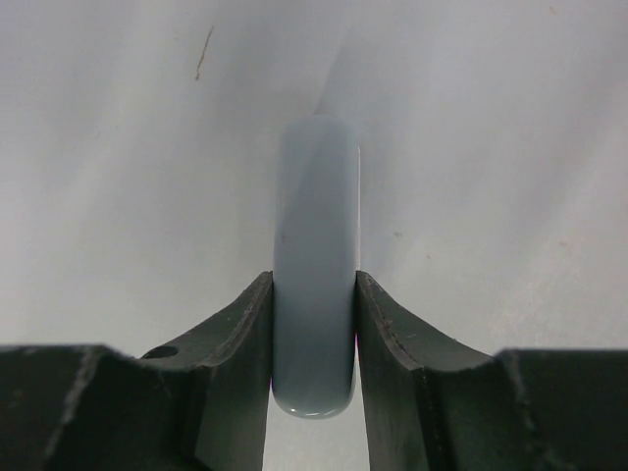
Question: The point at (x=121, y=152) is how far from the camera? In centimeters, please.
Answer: About 19.5cm.

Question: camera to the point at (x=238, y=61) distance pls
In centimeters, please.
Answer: About 17.7cm.

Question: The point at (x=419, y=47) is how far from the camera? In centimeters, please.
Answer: About 15.9cm.

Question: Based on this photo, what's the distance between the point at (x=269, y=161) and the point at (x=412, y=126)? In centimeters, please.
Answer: About 6.5cm.

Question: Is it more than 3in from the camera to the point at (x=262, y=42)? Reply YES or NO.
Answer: YES.

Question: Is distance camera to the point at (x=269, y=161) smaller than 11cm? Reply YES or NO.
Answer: NO.

